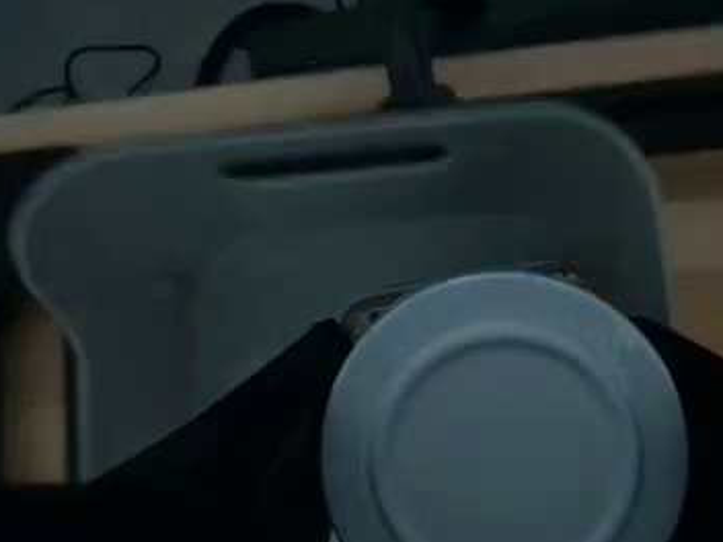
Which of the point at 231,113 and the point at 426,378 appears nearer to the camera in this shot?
the point at 426,378

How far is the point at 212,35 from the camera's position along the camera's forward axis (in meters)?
1.19

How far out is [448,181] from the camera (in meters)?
0.18

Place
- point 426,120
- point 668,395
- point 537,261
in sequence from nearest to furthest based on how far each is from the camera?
1. point 668,395
2. point 426,120
3. point 537,261

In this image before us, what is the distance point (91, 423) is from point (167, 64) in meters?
1.14

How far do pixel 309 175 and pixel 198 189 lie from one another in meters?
0.03

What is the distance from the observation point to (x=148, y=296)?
0.20 meters

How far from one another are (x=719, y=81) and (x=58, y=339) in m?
0.23

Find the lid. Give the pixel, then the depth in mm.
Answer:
(372,339), 87 mm

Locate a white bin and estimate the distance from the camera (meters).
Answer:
[333,237], 0.223 meters

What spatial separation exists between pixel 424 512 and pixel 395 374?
0.02 metres

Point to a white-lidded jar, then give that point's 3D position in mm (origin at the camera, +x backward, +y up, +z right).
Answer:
(502,438), at (-80, -20, 17)

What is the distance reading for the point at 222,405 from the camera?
7.8cm

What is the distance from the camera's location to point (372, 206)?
0.667ft

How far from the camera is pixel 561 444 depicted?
7.9 centimetres

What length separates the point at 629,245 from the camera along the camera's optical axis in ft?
0.49

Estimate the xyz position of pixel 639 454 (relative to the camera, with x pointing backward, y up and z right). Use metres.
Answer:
(-0.077, -0.022, 0.033)

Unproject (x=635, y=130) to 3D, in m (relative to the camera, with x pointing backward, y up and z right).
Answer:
(-0.204, 0.045, 0.088)

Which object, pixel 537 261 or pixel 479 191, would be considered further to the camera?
pixel 537 261

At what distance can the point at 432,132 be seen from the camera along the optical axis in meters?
0.14
